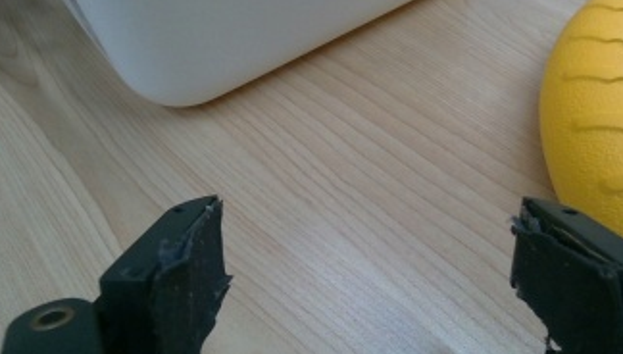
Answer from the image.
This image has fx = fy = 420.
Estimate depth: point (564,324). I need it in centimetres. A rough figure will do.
8 cm
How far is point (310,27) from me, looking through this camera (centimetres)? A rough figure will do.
22 cm
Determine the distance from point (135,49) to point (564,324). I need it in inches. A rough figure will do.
7 in
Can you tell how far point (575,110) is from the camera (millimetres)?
151 mm
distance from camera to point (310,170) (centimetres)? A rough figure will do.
19 cm
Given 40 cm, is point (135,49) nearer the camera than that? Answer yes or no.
Yes
